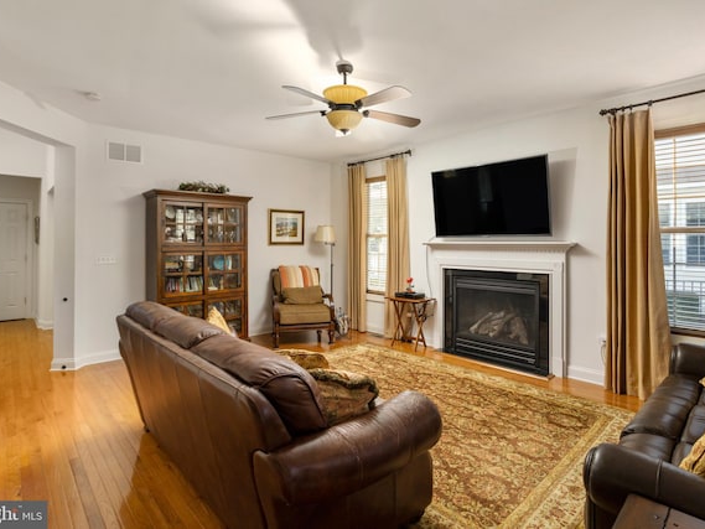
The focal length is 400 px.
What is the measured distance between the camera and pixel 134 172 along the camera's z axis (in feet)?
15.8

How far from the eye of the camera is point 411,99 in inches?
147

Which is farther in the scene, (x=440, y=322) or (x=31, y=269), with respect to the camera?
(x=31, y=269)

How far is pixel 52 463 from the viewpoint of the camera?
243 cm

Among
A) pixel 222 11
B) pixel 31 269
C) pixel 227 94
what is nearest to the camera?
pixel 222 11

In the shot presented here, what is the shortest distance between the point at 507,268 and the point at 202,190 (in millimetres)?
3734

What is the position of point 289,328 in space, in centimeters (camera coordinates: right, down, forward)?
(-82, 83, 523)

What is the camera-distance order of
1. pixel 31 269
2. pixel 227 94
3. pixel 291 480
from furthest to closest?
pixel 31 269 > pixel 227 94 > pixel 291 480

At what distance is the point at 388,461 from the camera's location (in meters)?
1.51

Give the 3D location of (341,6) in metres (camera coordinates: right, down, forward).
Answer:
(-0.06, -1.45, 2.27)

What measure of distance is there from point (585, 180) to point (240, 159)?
13.9ft

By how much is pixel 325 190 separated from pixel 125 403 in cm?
423

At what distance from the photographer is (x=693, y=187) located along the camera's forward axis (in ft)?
10.8

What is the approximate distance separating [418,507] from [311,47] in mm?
2805

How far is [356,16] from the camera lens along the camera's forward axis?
237 centimetres

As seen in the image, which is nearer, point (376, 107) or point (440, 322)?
point (376, 107)

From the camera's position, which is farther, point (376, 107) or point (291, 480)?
point (376, 107)

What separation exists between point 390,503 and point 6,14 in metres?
3.35

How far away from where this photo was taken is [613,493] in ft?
4.40

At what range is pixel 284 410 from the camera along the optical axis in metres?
1.40

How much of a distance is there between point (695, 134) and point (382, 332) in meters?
4.07

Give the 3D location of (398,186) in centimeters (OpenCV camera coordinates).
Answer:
(62, -106, 544)

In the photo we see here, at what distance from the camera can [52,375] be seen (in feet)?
13.4
